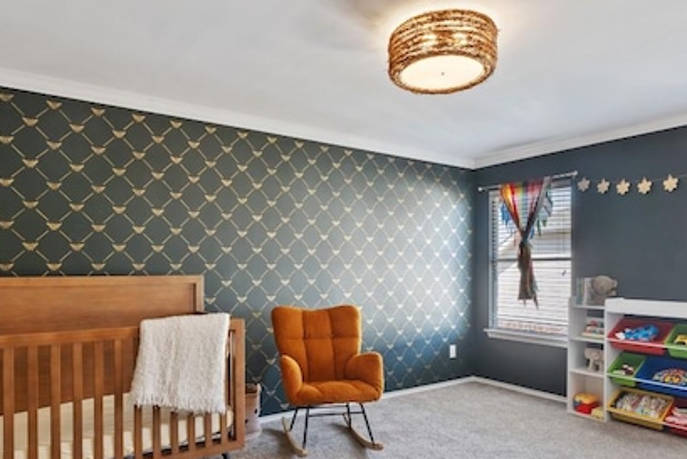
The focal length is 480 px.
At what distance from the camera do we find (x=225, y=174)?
3.46 meters

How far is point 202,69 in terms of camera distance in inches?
107

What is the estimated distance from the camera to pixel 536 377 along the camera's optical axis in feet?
14.4

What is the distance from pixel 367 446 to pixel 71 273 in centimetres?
214

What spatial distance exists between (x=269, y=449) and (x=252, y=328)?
0.88m

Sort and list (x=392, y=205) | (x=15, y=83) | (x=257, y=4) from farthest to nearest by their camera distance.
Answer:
(x=392, y=205) → (x=15, y=83) → (x=257, y=4)

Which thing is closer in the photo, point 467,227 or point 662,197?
point 662,197

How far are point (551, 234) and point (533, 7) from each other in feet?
8.88

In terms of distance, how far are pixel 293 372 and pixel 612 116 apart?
2.96 metres

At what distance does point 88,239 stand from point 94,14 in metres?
1.38

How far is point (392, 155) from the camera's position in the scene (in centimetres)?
445

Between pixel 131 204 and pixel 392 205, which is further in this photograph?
pixel 392 205

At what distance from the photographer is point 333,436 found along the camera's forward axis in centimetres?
319

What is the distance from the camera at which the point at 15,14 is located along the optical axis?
2.09 m

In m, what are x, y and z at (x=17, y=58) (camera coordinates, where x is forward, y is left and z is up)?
(2.52, 1.76, 0.92)

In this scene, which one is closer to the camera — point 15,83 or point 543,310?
point 15,83

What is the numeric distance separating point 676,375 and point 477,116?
229 cm

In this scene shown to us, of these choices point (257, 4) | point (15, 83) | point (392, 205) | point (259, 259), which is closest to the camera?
point (257, 4)

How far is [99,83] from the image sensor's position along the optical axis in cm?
289

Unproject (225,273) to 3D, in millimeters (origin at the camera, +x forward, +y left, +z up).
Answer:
(3409, 862, -324)

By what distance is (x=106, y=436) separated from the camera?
2.24 meters

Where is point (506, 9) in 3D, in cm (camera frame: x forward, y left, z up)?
(216, -70, 94)

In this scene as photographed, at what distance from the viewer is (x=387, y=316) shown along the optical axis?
4281 millimetres
